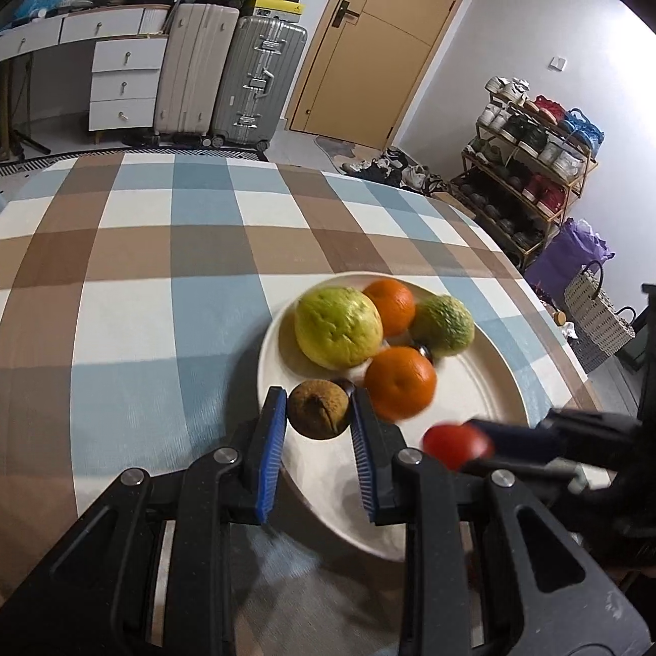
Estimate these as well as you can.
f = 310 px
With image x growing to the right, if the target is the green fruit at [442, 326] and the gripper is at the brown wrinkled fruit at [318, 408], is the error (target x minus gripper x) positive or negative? Positive.
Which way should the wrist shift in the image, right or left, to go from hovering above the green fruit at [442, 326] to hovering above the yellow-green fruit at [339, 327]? Left.
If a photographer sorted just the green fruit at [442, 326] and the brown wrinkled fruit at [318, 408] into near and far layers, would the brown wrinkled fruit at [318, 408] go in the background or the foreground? The foreground.
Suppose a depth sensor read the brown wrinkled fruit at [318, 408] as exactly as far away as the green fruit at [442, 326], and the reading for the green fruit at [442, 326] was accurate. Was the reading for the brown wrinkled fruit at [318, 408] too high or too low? Too high.
